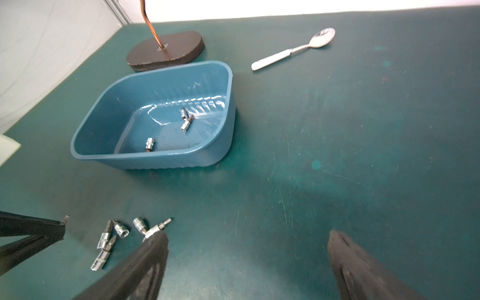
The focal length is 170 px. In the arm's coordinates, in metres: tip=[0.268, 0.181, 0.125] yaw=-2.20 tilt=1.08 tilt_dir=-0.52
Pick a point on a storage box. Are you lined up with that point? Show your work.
Storage box: at (155, 158)
Spot straight below the gripper: (267, 259)
Offset right in the image ≈ -0.134 m
Offset up in the image ≈ 0.103 m
Image right, in the arm's axes = (cos(yaw), sin(yaw)) = (cos(-2.20), sin(-2.20)) = (-0.589, -0.808)
Image up, in the arm's axes = (-sin(yaw), cos(yaw)) = (0.808, -0.589)
Move = offset right × image right + offset up × image up = -0.134 × (-0.589, -0.808) + 0.103 × (0.808, -0.589) = (0.162, 0.048) m
New position = tip + move = (0.268, 0.181) + (0.162, 0.048) = (0.430, 0.229) m
Distance to move = √(0.162² + 0.048²) = 0.169 m
Lined up (within 0.02 m)? 0.169 ≥ 0.02, so no
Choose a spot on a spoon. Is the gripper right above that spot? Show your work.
Spoon: at (293, 49)
Spot straight below the gripper: (267, 259)
Offset right in the image ≈ 0.084 m
Offset up in the image ≈ 0.360 m
Image right, in the arm's axes = (cos(yaw), sin(yaw)) = (cos(-2.20), sin(-2.20)) = (-0.589, -0.808)
Image up, in the arm's axes = (-sin(yaw), cos(yaw)) = (0.808, -0.589)
Move = offset right × image right + offset up × image up = 0.084 × (-0.589, -0.808) + 0.360 × (0.808, -0.589) = (0.241, -0.280) m
New position = tip + move = (0.268, 0.181) + (0.241, -0.280) = (0.509, -0.099) m
Distance to move = √(0.241² + (-0.280)²) = 0.369 m
Lined up (within 0.02 m)? 0.369 ≥ 0.02, so no
